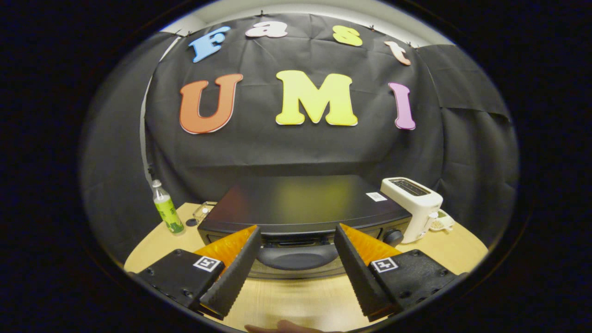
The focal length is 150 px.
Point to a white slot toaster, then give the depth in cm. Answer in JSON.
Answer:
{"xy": [414, 208], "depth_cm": 27.6}

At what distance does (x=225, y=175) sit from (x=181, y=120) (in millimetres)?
369

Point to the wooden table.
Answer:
(296, 300)

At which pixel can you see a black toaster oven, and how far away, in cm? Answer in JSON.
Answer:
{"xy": [300, 203], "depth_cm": 24.1}

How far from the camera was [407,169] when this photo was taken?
2.175 ft

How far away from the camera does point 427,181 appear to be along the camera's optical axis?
0.698 m

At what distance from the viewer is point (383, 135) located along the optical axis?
1.958 ft

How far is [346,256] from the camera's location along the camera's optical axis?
0.099 m

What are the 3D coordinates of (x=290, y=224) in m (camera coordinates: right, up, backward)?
(-0.011, -0.076, -0.186)

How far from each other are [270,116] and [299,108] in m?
0.121

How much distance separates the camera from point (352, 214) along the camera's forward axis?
0.205 meters

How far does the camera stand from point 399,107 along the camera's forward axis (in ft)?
1.883

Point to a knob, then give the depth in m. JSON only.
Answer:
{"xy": [394, 237], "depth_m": 0.180}

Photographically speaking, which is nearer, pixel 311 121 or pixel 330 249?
pixel 330 249

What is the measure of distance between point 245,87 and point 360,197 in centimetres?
62.8

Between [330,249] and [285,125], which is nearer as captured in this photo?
[330,249]

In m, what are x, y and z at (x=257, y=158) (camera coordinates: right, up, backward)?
(-0.157, 0.062, -0.556)

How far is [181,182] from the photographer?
53.3 cm

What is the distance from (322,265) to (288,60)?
813 mm

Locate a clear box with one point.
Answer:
(204, 211)

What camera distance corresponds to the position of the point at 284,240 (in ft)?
0.546

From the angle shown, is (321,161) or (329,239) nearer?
(329,239)

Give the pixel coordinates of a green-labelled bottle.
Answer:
[166, 208]
